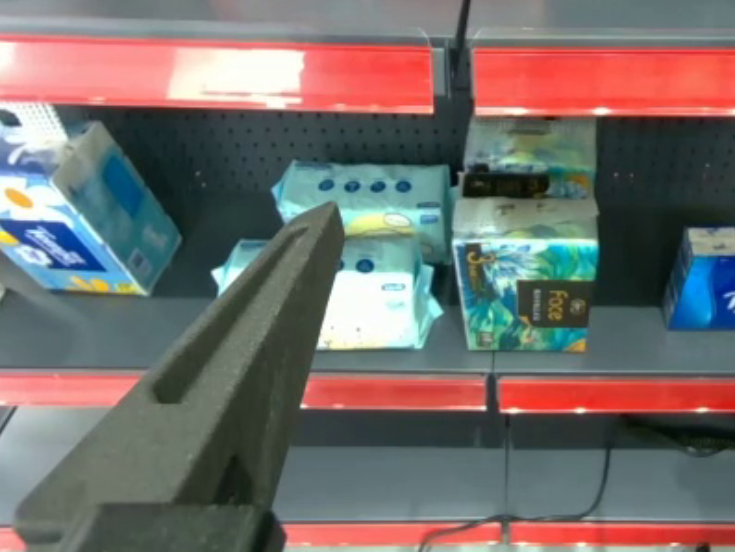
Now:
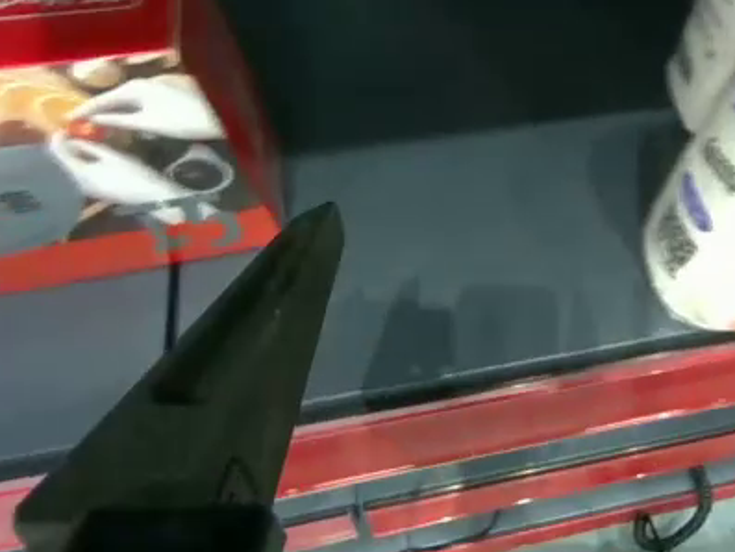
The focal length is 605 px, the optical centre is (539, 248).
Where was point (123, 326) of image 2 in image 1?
out of view
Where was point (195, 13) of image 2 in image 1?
out of view
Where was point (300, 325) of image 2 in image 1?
on the gripper
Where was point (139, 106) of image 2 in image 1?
out of view
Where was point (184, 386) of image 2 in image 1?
on the gripper
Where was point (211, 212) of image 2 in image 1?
out of view
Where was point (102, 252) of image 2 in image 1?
out of view
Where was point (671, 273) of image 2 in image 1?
out of view
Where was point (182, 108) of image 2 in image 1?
out of view
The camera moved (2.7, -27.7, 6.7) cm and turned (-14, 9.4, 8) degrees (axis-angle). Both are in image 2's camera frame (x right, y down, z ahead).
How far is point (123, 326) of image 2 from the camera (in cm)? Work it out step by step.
Same point in image 1: out of view, so can't triangulate
Depth ≈ 26.4 cm
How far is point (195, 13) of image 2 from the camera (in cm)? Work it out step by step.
Same point in image 1: out of view, so can't triangulate
Depth ≈ 20.6 cm
